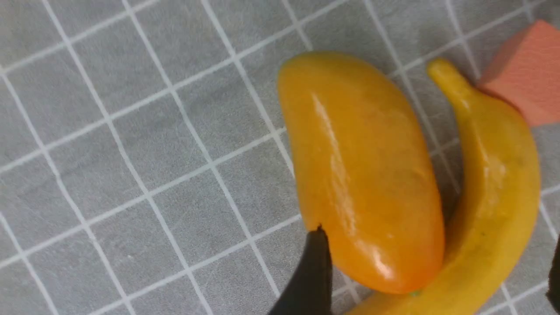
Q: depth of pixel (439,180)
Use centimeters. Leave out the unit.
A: 23.1
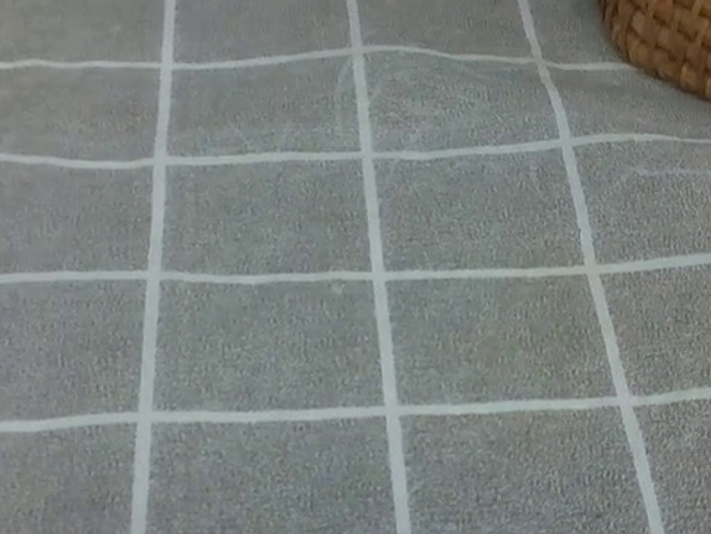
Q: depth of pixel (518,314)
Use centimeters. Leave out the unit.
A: 29.0
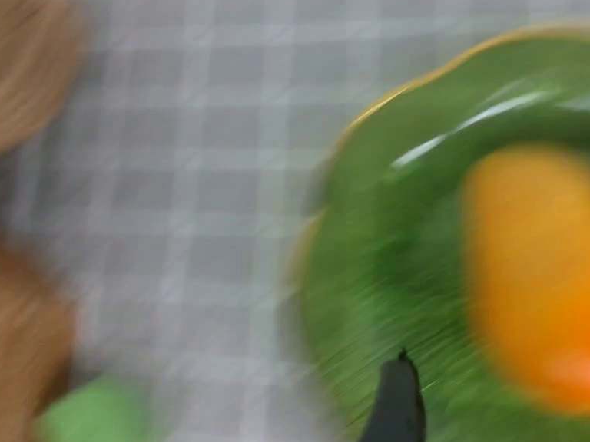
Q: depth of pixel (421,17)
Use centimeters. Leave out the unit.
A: 38.0
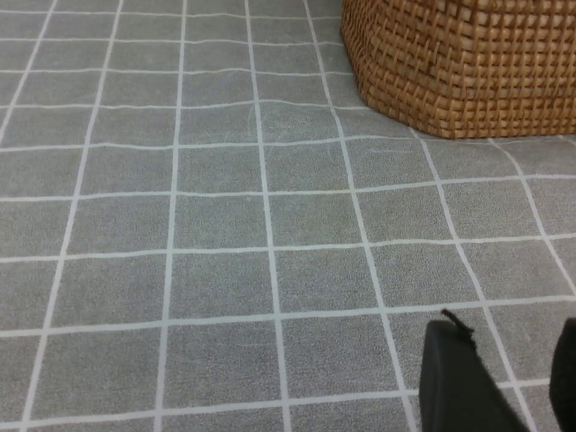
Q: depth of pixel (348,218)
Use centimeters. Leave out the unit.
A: 28.8
